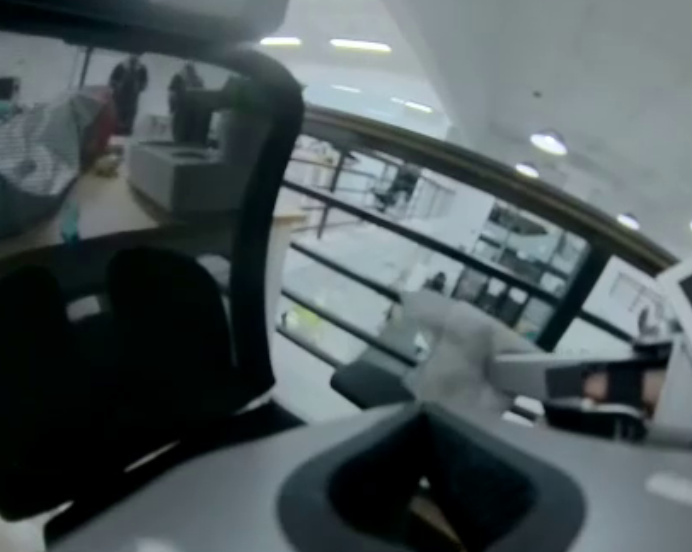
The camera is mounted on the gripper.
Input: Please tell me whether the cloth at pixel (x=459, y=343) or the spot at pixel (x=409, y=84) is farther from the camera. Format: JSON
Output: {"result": "spot at pixel (x=409, y=84)"}
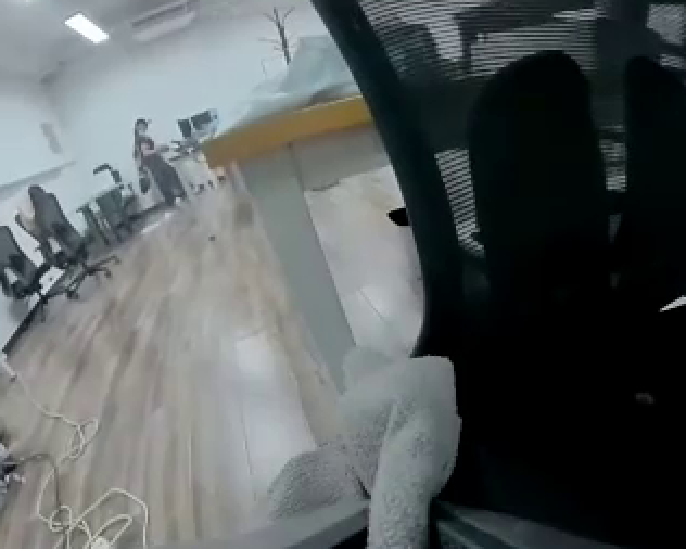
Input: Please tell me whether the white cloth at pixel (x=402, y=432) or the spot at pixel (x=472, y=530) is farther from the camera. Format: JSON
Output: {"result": "white cloth at pixel (x=402, y=432)"}
